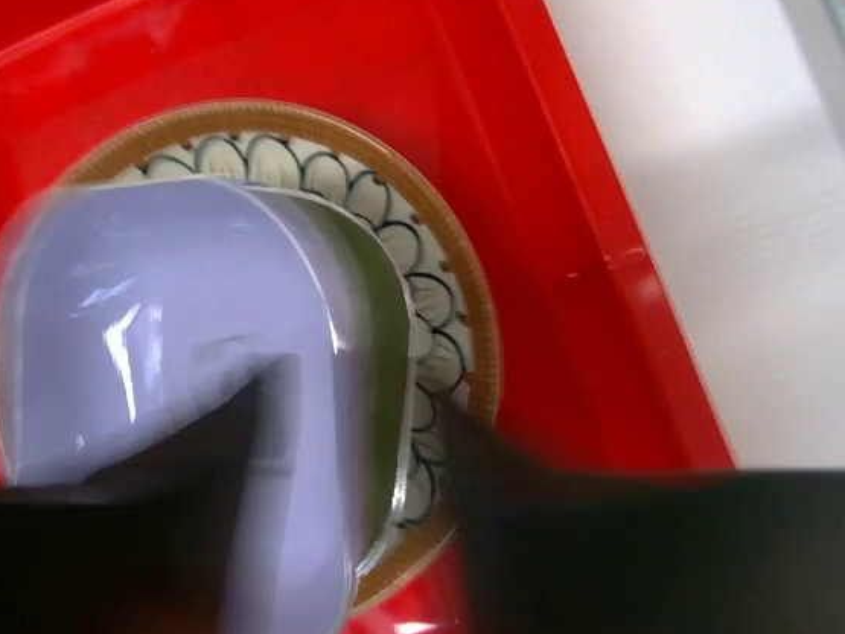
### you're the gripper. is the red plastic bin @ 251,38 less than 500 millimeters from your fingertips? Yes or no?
yes

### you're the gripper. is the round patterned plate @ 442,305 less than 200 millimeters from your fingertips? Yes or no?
yes

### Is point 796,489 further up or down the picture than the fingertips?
down

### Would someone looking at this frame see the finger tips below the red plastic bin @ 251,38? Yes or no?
yes

